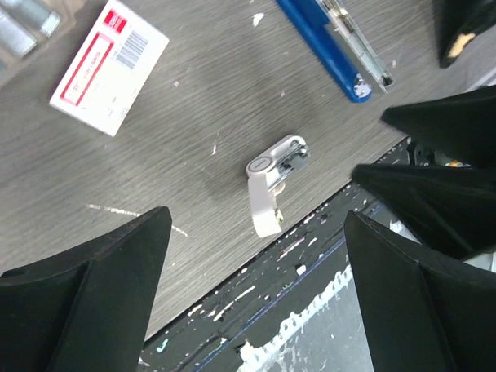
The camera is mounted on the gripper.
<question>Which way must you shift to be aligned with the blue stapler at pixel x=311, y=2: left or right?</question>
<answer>right</answer>
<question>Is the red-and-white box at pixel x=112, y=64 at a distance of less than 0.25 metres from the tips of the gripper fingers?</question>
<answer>yes</answer>
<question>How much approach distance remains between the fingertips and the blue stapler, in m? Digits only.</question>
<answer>0.173</answer>
